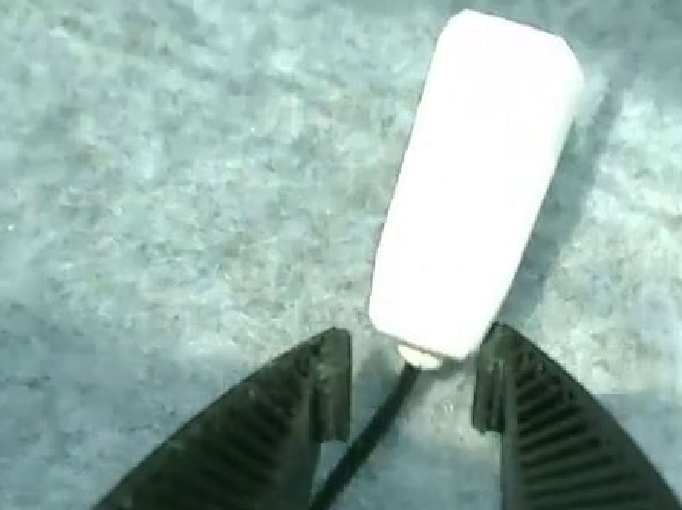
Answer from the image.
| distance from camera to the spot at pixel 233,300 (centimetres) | 14.3 |
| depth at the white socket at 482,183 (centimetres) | 10.9 |
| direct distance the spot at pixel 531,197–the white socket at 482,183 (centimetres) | 0.8 |
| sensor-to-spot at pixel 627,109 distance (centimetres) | 12.2 |
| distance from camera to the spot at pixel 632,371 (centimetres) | 13.5 |
